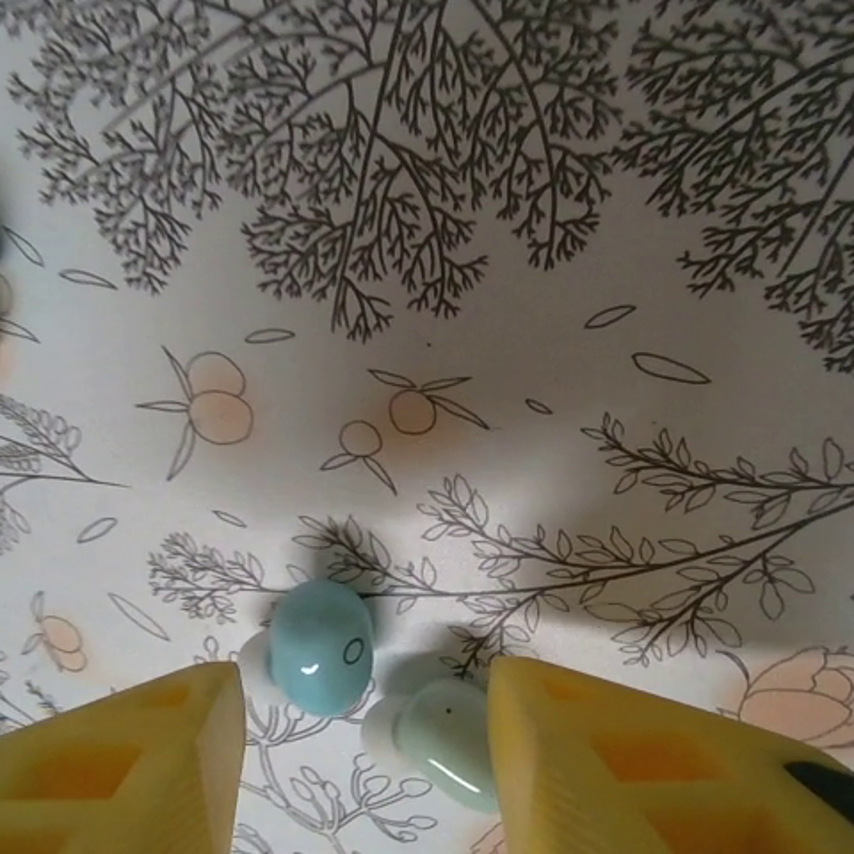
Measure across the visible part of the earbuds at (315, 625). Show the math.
Physical size ≈ 1.9 cm
Endpoints: (296, 705), (326, 580)
Size in pixels = √((326 - 296)² + (705 - 580)²) = 129 px
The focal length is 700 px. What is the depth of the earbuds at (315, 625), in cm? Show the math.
Depth = focal length × physical size / size in pixels = 700 × 1.9 / 129 = 10.3 cm
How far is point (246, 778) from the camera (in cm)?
13.7
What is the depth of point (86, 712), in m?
0.076
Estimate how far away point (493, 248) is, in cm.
8.5
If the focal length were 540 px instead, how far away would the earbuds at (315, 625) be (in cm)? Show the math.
Depth = focal length × physical size / size in pixels = 540 × 1.9 / 129 = 8.0 cm
